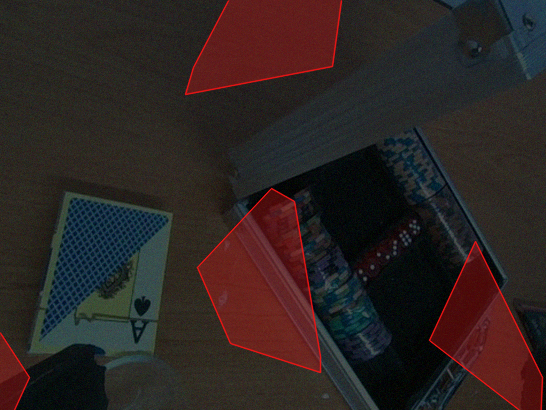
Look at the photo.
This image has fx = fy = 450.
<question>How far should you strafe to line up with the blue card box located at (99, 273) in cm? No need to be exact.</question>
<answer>Left by 12 cm.</answer>
